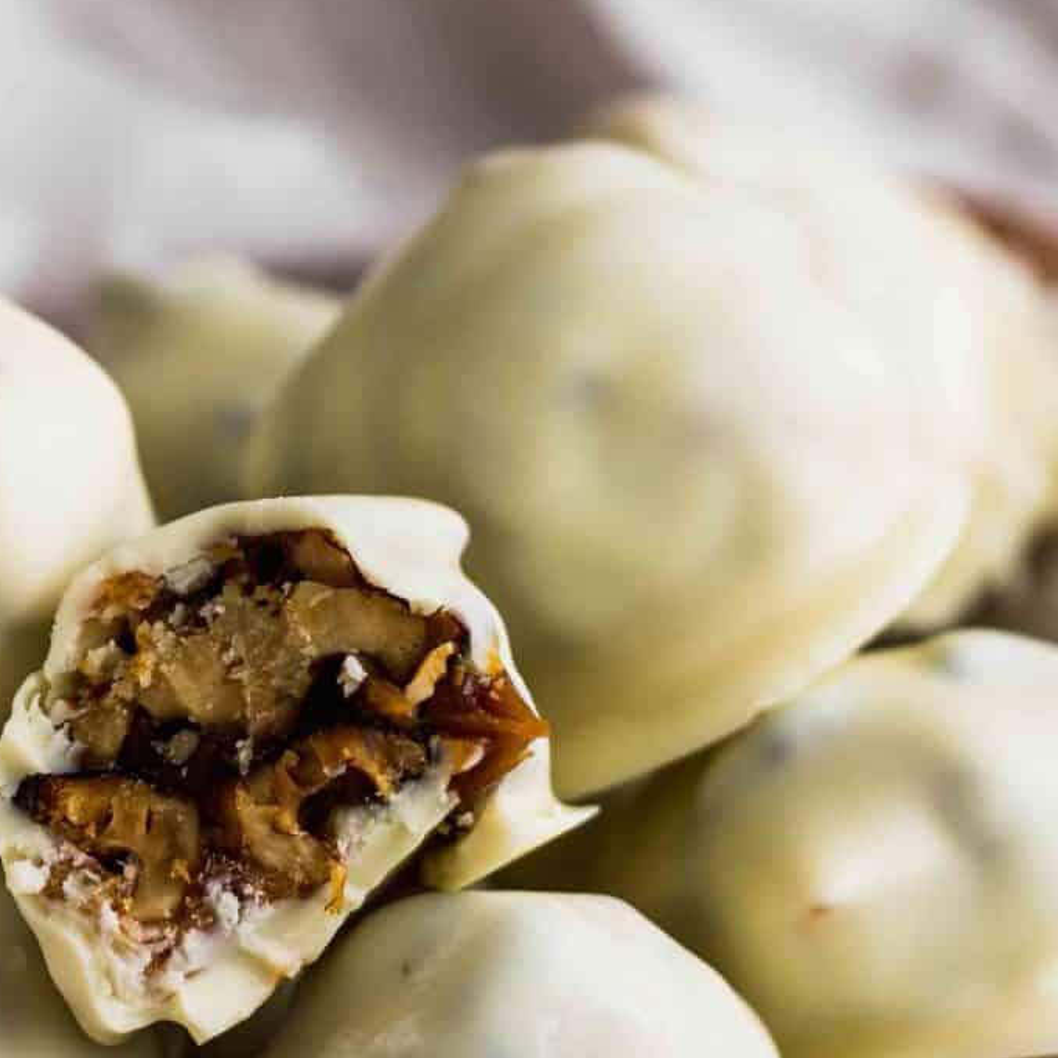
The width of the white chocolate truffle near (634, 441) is 4.1 cm.
